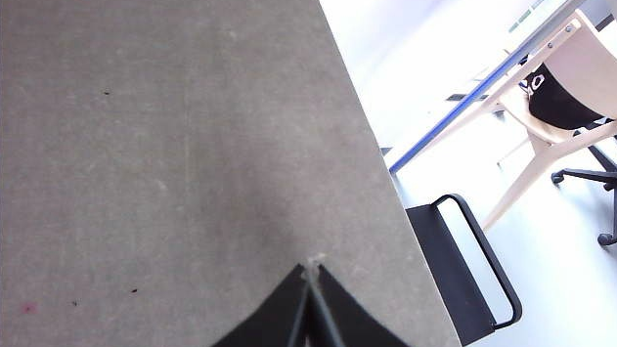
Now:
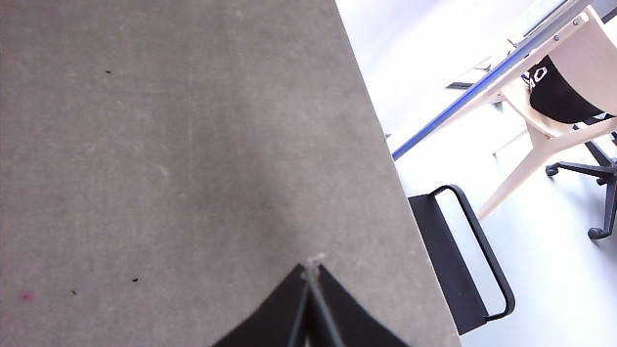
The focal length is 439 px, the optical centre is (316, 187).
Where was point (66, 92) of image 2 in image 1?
[67, 113]
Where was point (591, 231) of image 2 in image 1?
[600, 237]
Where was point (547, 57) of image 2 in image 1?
[542, 64]
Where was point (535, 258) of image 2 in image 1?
[545, 266]
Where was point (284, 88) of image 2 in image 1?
[277, 103]
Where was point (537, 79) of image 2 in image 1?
[535, 87]
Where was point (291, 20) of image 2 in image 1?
[284, 38]
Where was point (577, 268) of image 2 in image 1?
[588, 275]
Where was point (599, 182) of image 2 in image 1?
[607, 187]
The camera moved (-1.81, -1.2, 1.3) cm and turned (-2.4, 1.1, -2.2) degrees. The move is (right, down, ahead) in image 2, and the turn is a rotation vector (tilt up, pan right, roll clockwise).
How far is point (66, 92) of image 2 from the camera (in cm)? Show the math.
In image 1: (67, 113)
Lens distortion: small
Without the rotation = (67, 113) rotated by (2.4, -1.1, 2.2) degrees = (57, 83)
Disparity in x = 57 - 66 = -9 px, too small to triangulate
Depth by eye ~ 47.6 cm
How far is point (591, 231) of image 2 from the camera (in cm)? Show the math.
In image 1: (600, 237)
Lens distortion: small
Without the rotation = (600, 237) rotated by (2.4, -1.1, 2.2) degrees = (585, 228)
Disparity in x = 585 - 591 = -6 px, too small to triangulate
Depth by eye ~ 221.0 cm
